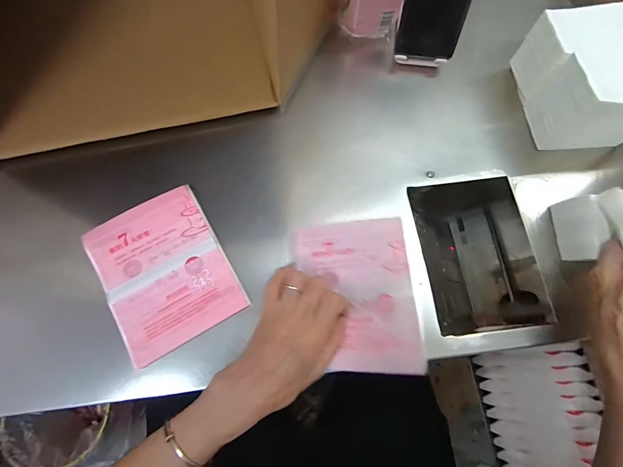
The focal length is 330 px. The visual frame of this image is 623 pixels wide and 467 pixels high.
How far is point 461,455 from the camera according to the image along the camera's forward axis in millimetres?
899

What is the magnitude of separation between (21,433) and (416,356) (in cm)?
85.3

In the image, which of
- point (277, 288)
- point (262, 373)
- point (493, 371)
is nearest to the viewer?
point (262, 373)

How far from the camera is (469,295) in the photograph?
52.3 centimetres

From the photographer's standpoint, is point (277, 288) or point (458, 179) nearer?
point (277, 288)

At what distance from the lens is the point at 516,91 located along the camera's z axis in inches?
16.99

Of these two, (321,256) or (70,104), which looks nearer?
(321,256)

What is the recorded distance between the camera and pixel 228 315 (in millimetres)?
338

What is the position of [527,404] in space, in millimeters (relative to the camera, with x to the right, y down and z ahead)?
(259, 206, 394)

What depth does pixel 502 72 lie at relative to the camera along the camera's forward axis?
1.447 feet

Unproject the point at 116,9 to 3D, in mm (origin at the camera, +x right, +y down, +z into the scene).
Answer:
(-280, -320, 471)

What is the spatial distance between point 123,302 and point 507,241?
52.4cm

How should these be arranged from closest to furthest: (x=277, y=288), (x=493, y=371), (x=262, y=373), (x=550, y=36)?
(x=262, y=373) → (x=277, y=288) → (x=550, y=36) → (x=493, y=371)

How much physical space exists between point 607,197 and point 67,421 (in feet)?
3.537

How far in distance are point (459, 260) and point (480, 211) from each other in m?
0.086

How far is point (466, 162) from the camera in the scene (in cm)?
41.5

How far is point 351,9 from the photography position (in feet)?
1.415

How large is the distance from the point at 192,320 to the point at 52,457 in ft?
2.176

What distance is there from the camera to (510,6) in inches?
18.95

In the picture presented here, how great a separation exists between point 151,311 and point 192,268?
0.191 feet

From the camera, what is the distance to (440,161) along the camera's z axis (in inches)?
16.52

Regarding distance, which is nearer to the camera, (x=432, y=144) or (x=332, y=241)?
(x=332, y=241)

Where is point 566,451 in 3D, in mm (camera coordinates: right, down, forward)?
(276, 236, 357)
